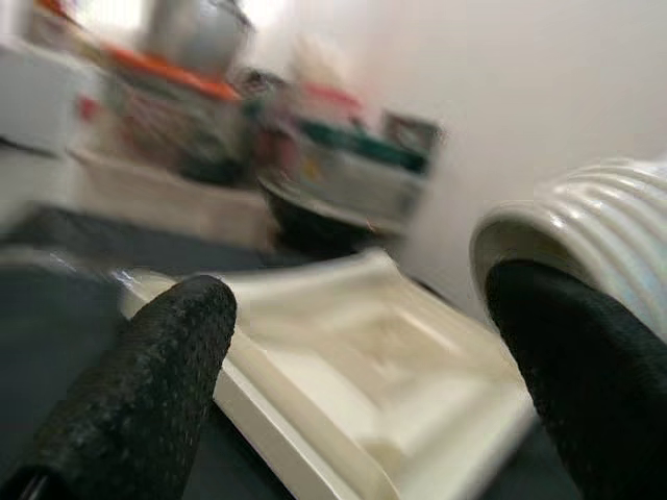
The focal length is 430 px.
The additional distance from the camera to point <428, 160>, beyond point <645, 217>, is 85.8 centimeters.
